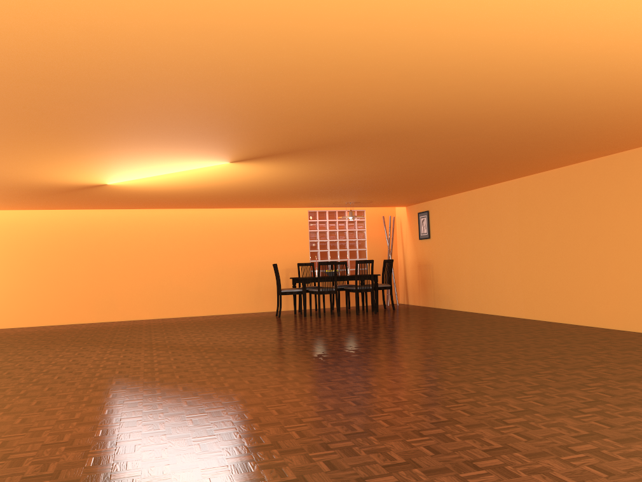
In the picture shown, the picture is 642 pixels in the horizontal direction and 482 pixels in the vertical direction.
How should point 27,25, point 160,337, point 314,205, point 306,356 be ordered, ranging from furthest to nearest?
point 314,205, point 160,337, point 306,356, point 27,25

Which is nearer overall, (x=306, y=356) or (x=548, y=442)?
(x=548, y=442)

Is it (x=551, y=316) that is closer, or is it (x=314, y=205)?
(x=551, y=316)

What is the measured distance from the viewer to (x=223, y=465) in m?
2.14

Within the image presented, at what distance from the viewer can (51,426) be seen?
279cm

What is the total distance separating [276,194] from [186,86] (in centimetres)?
459

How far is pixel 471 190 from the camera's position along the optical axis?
7920 millimetres

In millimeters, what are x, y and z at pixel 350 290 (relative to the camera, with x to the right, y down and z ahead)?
(444, 750, 8478)

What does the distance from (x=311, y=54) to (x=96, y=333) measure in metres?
5.69

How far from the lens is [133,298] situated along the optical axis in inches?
350

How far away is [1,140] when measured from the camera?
13.0 ft

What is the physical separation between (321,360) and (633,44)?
294cm

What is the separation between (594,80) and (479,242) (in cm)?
474

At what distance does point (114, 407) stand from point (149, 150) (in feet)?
7.09

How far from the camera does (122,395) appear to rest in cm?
344

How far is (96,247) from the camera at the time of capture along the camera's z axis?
28.8 feet

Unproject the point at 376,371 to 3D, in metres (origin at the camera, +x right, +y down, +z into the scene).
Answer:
(0.38, 0.90, 3.87)

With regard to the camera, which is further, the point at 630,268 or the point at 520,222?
the point at 520,222

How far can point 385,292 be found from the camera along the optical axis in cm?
1017

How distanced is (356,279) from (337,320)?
2.95 feet

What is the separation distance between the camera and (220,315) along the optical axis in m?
9.25

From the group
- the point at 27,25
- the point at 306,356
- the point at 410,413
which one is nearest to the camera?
the point at 27,25

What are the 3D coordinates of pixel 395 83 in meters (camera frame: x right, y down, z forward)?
(0.41, -0.86, 3.07)
